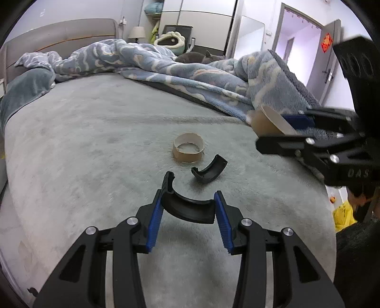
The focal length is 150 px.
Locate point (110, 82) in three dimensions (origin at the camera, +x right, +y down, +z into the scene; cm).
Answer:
(-32.3, -30.7, 48.1)

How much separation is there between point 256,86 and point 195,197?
11.97 inches

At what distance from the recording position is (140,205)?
0.150 metres

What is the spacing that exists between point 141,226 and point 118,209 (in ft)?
0.283

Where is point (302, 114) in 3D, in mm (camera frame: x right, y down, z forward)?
(125, -47, 118)

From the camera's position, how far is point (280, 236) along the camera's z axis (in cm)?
6.2

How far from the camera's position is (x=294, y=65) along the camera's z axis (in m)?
2.894

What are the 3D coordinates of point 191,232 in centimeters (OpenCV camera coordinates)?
(0.3, 7.7, 13.6)

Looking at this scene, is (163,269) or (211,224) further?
(211,224)

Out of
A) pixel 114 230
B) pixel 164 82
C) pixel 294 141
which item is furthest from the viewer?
pixel 164 82

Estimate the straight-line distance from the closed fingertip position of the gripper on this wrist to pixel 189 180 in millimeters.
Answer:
56

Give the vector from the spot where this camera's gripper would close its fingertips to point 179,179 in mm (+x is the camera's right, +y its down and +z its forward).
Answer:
(-11, -6, 54)

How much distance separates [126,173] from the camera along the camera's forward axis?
17.8 centimetres

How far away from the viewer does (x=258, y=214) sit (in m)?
0.159

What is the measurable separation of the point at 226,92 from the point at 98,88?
1.447 ft

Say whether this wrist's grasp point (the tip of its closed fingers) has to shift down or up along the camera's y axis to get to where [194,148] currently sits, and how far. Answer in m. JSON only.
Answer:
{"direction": "up", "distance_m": 0.048}

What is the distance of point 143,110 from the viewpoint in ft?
1.040

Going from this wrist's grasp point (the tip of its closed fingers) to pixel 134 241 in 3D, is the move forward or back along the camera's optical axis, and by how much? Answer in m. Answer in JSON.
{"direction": "back", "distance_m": 0.068}

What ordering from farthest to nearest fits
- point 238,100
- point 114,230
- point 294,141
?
point 238,100 > point 294,141 > point 114,230

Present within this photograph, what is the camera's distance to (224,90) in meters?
0.350

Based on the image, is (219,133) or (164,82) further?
(164,82)

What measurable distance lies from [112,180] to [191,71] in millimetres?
402

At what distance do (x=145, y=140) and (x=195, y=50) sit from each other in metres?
2.026

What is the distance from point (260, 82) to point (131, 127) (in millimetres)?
311

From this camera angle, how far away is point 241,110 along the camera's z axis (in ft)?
1.122

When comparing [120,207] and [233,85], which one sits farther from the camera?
[233,85]

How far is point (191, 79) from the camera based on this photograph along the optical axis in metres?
0.417
